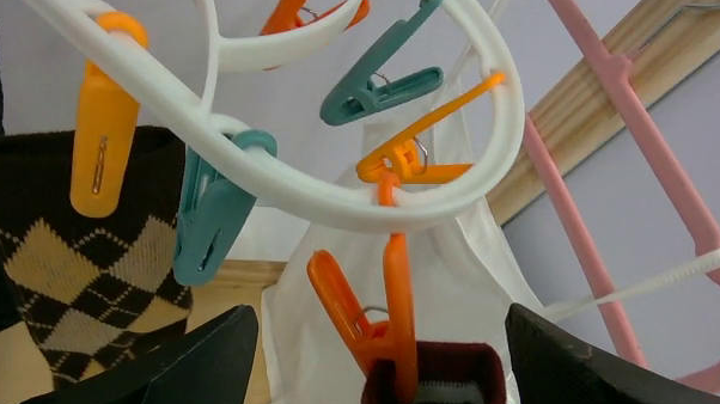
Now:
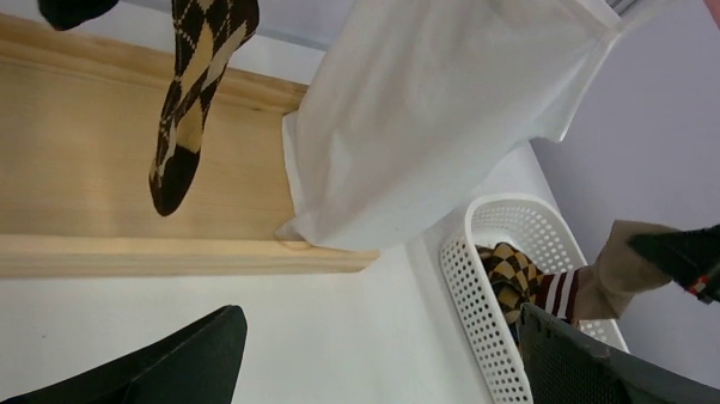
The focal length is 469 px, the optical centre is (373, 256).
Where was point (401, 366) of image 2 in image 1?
out of view
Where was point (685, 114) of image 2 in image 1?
[668, 252]
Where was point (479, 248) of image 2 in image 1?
out of view
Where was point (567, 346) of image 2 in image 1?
on the gripper
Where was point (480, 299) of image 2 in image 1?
out of view
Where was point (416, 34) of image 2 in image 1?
[371, 254]
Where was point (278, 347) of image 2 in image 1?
out of view
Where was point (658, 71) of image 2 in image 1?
[637, 208]
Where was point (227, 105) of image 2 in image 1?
[207, 287]
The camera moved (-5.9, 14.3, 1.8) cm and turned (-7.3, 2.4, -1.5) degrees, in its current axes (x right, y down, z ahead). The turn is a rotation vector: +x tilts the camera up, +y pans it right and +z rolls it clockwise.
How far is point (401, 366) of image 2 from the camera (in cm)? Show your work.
Match in image 1: out of view, so can't triangulate
Depth by eye ≈ 55.2 cm
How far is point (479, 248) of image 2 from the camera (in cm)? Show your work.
Match in image 1: out of view, so can't triangulate
Depth by eye ≈ 66.6 cm
